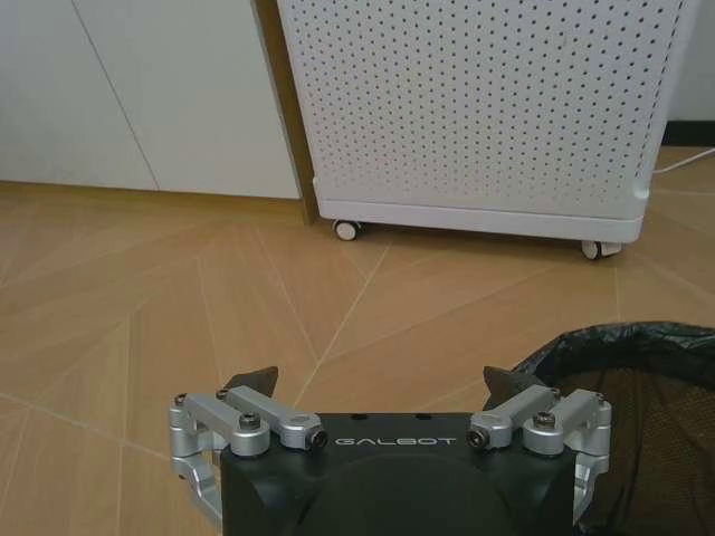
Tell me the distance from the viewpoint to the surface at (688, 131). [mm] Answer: 1009 mm
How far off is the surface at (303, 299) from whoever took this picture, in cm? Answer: 78.3 cm
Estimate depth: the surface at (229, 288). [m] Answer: 0.841 m
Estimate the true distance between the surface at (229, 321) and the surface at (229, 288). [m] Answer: 0.095 m
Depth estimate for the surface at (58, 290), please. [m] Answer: 0.916 m
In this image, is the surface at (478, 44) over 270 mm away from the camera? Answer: yes
